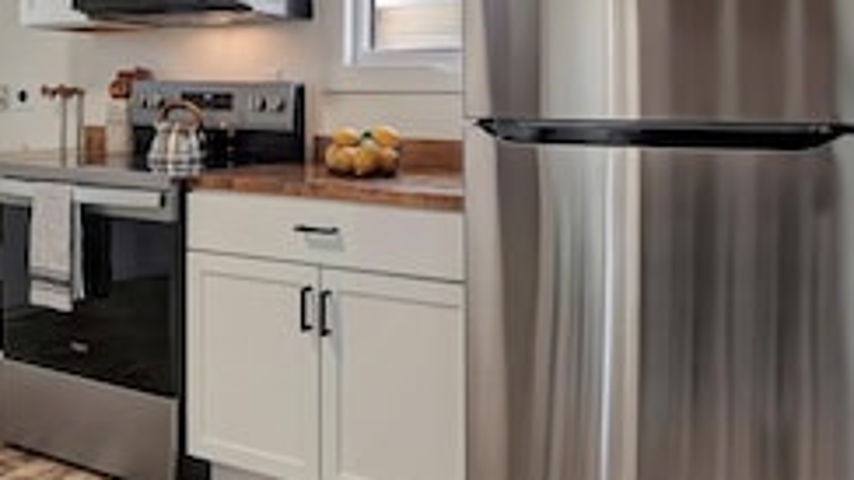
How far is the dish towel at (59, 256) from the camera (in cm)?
266.0
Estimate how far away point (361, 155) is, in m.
2.567
